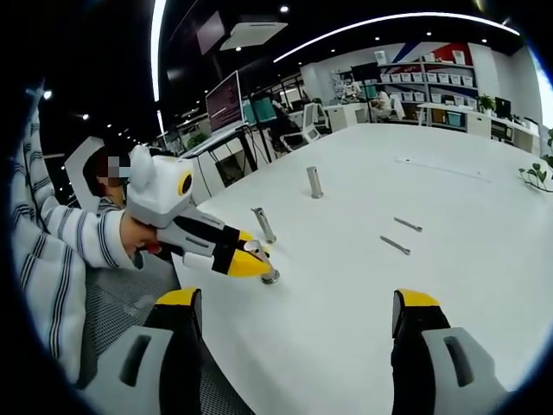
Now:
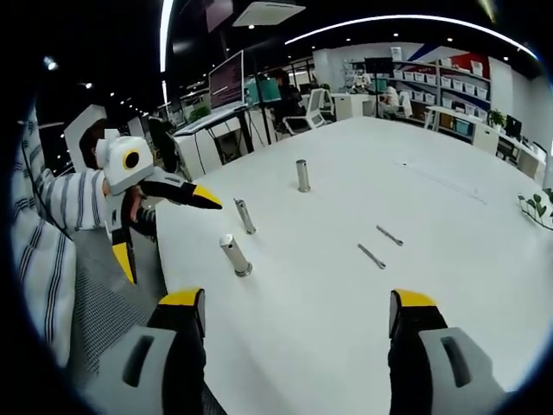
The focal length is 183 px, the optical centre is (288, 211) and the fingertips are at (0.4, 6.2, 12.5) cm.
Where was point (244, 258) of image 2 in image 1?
[270, 266]
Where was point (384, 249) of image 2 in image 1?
[406, 237]
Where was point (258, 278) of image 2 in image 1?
[286, 284]
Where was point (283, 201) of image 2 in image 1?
[299, 208]
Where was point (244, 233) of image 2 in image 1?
[265, 242]
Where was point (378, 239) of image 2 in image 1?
[398, 228]
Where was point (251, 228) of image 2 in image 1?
[272, 237]
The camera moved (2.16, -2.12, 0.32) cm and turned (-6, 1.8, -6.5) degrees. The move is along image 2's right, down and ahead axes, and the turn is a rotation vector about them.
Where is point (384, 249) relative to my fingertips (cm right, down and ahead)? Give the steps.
Match in image 1: (406, 237)
Lens distortion: too large to triangulate
Depth ~ 22.8 cm
Right of the camera ~ 13.5 cm
Down from the camera ~ 5.3 cm
Offset = (right, down, depth) - fingertips = (13.5, 5.3, 22.8) - (0.4, 6.2, 12.5) = (13.1, -0.9, 10.3) cm
Between the fingers? no
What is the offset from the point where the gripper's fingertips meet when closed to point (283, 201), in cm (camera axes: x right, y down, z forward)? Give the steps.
Match in image 1: (299, 208)
Lens distortion: too large to triangulate
Depth ~ 36.3 cm
Right of the camera = (x - centre x) * depth / focal length = (283 - 288) * 36.3 / 183 = -1.0 cm
Down from the camera = (y - centre y) * depth / focal length = (201 - 211) * 36.3 / 183 = -2.0 cm
Offset = (right, down, depth) - fingertips = (-1.0, -2.0, 36.3) - (0.4, 6.2, 12.5) = (-1.4, -8.2, 23.8) cm
Between the fingers? no
